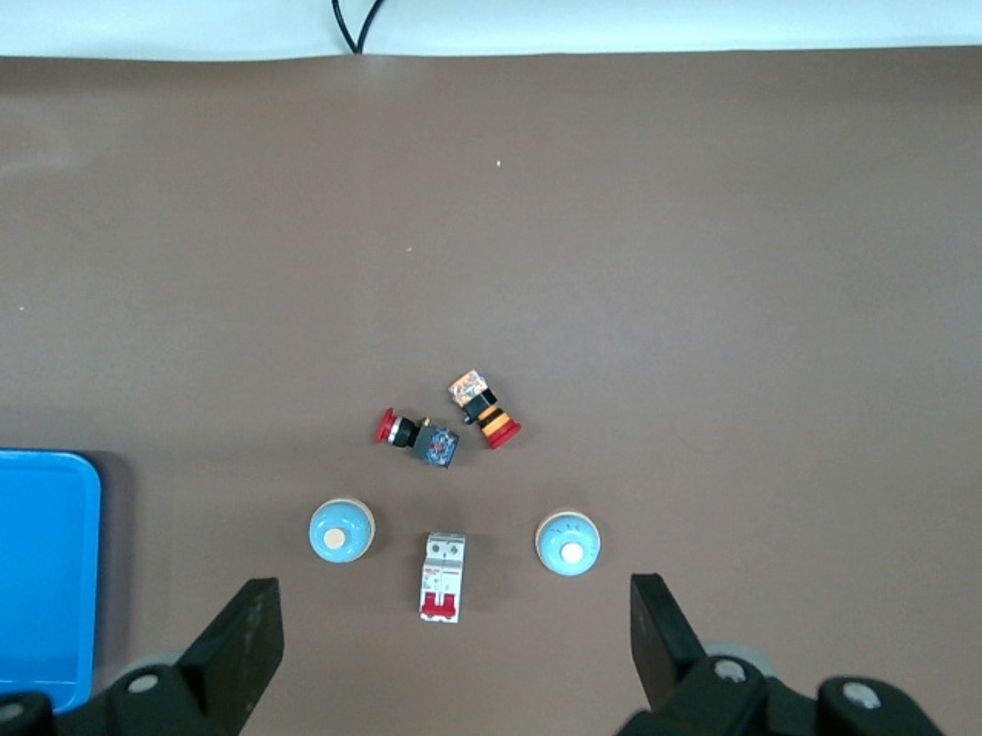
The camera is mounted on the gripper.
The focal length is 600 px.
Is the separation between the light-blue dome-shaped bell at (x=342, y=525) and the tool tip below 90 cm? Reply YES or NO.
YES.

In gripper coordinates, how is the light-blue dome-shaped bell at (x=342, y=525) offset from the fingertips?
Left: 13.1 cm / down: 13.5 cm / forward: 39.3 cm.

